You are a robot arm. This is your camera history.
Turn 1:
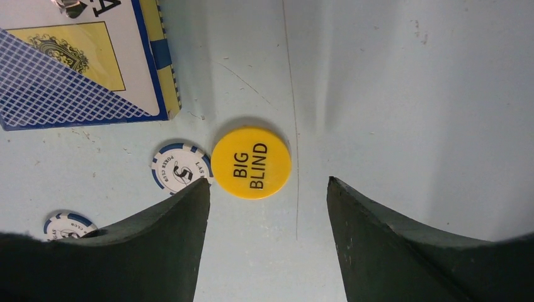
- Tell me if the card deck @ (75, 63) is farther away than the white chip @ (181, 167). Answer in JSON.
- {"estimate": false}
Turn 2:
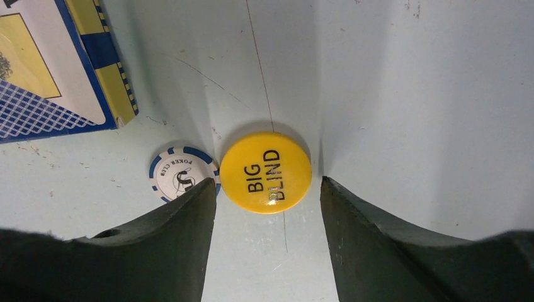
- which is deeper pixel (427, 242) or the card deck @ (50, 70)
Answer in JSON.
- {"estimate": "card deck @ (50, 70)"}
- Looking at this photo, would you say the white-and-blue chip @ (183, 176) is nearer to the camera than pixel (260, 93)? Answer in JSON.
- {"estimate": false}
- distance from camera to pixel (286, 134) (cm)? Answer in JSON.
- {"estimate_cm": 14.2}
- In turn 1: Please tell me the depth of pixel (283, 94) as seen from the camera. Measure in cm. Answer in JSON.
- {"estimate_cm": 15.4}
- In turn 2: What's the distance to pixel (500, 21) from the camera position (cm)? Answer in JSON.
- {"estimate_cm": 11.7}
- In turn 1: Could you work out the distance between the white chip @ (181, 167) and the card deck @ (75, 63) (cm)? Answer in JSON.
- {"estimate_cm": 7.9}
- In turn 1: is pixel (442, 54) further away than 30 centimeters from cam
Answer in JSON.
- {"estimate": false}
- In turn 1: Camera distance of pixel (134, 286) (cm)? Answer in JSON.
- {"estimate_cm": 6.6}
